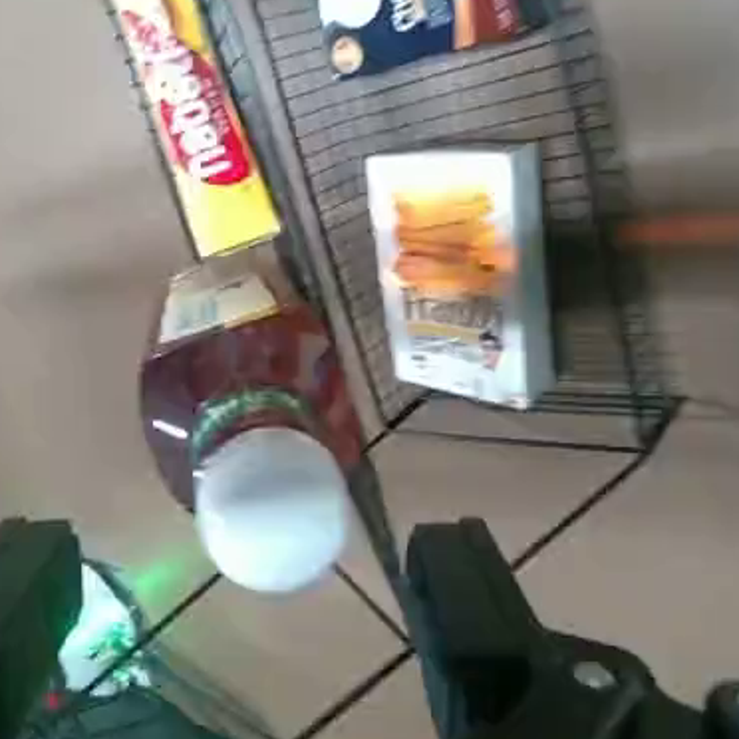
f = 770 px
1. Would the white cap make it through a 20 millimeters-wide passage? Write 1 for yes and 0 for no.
0
2. Tell me how far into the scene the white cap sits, measured from the camera. Use millimetres.
198 millimeters
